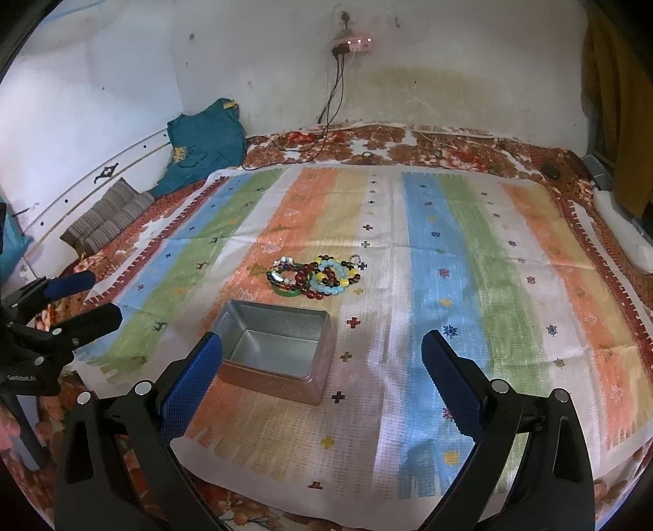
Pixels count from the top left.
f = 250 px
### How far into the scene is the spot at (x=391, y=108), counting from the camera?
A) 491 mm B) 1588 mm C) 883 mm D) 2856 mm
C

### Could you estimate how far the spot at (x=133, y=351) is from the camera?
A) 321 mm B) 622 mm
A

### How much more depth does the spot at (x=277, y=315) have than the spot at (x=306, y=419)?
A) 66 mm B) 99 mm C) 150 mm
A

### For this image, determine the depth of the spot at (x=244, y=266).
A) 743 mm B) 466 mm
B

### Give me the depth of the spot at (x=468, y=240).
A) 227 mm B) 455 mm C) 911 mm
B

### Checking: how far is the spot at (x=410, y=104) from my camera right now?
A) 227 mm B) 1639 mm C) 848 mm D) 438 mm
C

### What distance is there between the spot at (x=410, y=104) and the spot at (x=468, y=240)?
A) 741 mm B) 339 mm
A

